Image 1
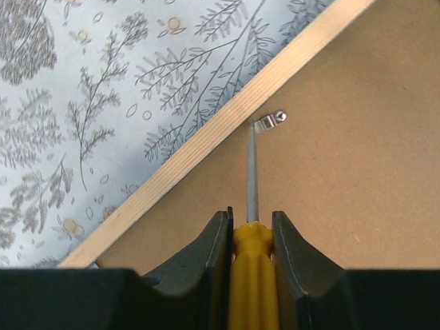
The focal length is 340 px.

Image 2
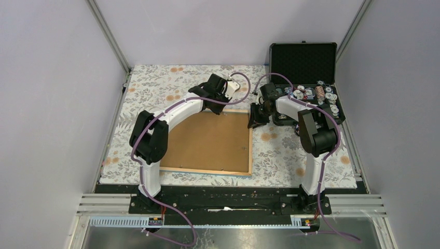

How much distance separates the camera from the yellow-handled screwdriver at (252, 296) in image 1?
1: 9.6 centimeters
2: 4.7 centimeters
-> 1
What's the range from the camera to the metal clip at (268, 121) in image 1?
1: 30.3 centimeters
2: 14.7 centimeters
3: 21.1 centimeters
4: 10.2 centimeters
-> 3
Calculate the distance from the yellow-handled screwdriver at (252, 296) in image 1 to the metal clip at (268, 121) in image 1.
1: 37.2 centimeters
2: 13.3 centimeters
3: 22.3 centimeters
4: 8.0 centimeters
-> 2
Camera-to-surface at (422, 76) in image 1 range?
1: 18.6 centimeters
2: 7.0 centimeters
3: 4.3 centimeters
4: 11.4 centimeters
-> 1
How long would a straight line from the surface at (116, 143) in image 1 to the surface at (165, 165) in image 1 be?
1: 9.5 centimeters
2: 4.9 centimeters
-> 2
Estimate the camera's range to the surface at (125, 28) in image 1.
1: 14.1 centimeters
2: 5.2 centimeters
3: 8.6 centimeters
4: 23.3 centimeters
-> 4
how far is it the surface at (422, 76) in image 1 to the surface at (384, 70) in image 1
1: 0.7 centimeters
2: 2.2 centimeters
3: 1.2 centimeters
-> 2
